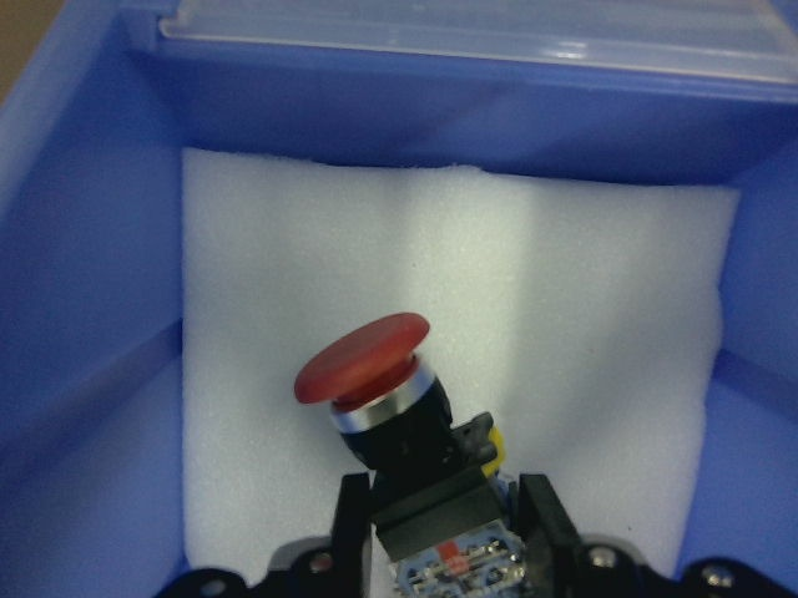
If the robot grabbed the foam when it meant to grab the red button seen at (x=372, y=360), did it err to the left or right? Right
Which horizontal direction in the camera image points from the foam toward the red button seen at (x=372, y=360): right or left? Left
